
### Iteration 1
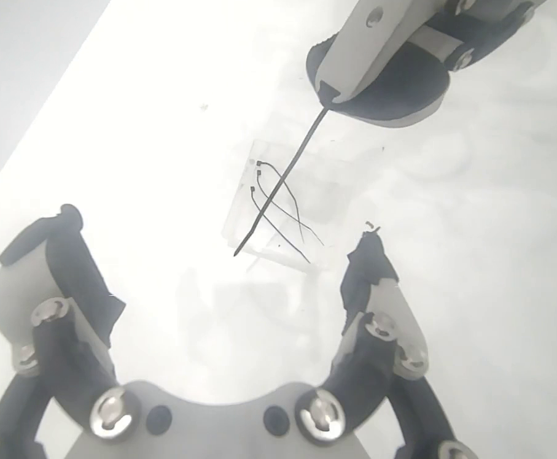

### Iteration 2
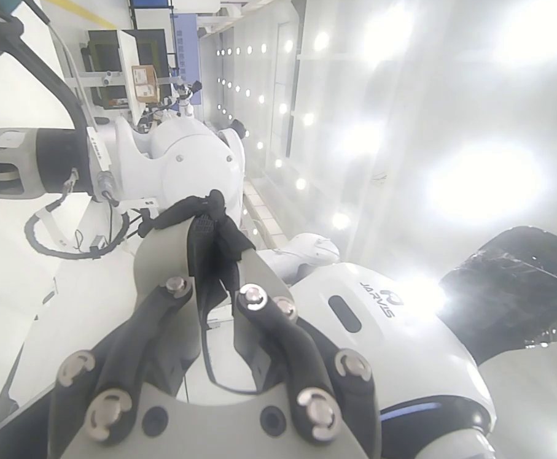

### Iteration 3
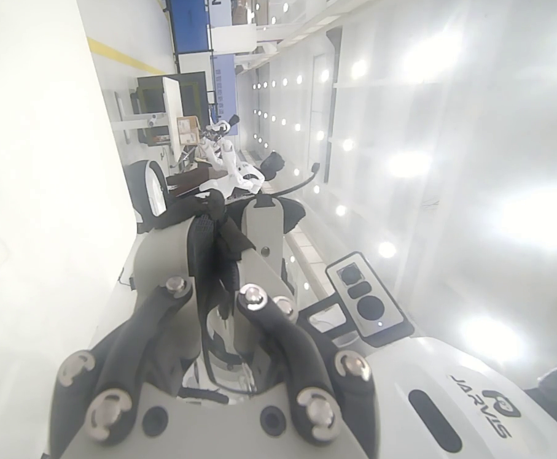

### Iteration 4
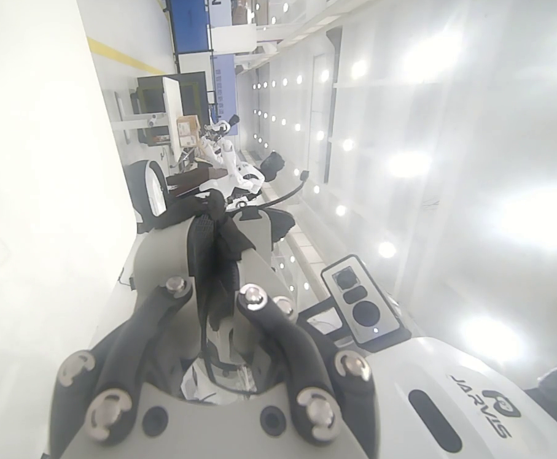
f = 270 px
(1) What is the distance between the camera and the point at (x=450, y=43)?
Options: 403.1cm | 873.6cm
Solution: 403.1cm
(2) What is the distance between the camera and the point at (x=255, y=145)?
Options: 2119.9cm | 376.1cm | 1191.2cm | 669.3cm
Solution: 669.3cm
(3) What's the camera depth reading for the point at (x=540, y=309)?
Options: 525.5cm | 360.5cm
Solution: 360.5cm
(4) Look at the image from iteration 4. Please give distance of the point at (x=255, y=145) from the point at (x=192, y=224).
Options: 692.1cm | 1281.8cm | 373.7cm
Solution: 692.1cm
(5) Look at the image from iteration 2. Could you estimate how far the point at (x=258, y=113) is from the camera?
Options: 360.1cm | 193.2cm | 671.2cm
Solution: 671.2cm
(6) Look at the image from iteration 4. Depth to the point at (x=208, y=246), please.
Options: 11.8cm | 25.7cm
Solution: 11.8cm
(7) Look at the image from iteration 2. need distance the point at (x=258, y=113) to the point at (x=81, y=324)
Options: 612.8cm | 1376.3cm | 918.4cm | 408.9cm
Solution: 612.8cm
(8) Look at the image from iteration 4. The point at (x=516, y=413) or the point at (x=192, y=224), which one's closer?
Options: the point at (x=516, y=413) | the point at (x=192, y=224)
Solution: the point at (x=192, y=224)
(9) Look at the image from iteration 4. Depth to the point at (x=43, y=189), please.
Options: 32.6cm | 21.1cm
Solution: 32.6cm
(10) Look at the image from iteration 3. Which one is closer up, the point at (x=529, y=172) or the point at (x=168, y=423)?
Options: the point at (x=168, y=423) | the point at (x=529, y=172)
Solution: the point at (x=168, y=423)
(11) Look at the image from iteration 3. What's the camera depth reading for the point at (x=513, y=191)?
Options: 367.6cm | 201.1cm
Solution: 367.6cm
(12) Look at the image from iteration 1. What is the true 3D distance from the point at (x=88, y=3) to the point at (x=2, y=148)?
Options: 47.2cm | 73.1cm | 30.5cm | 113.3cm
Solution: 73.1cm
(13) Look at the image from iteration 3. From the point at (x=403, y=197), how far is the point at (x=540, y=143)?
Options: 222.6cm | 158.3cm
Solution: 158.3cm
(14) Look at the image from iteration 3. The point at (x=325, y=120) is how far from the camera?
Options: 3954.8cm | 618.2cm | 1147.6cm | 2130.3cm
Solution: 618.2cm
